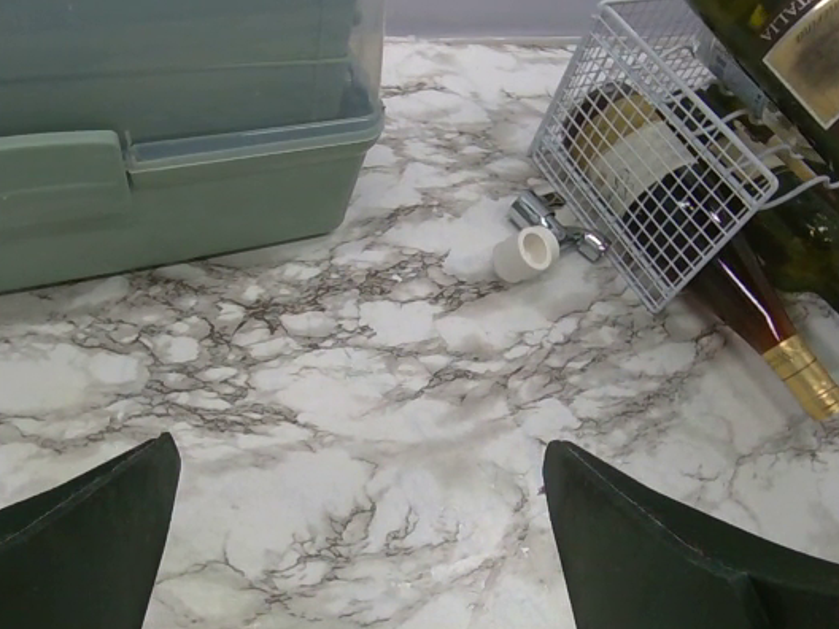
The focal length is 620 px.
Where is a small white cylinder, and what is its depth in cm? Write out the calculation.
Location: (529, 250)
Edge pixels: (495, 269), (554, 240)
Apparent size = sqrt((554 - 495)**2 + (269 - 240)**2) = 66 px
Real size ~ 5.1 cm
Distance = focal length * real size / apparent size = 620 * 5.1 / 66 = 47.9 cm
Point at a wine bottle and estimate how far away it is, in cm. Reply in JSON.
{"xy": [801, 240], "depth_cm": 51.2}
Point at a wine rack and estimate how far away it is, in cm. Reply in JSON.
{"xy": [639, 43], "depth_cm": 45.0}
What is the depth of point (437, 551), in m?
0.389
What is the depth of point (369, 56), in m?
0.386
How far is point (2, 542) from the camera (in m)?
0.085
